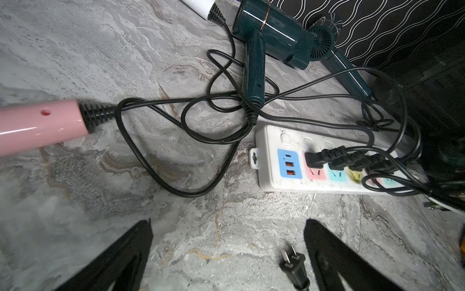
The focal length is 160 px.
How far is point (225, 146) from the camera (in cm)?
21.7
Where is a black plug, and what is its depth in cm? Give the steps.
Pixel: (293, 267)
Edge pixels: (283, 271), (304, 266)
Span in the image = sqrt((304 - 283)**2 + (271 - 266)**2) = 22 px
Actual span ~ 2.5 cm
Distance = focal length * actual span / span in the image = 160 * 2.5 / 22 = 18.2 cm
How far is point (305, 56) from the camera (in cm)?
30.9
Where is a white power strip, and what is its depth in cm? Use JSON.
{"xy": [276, 157], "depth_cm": 20.5}
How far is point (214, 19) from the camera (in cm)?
29.0
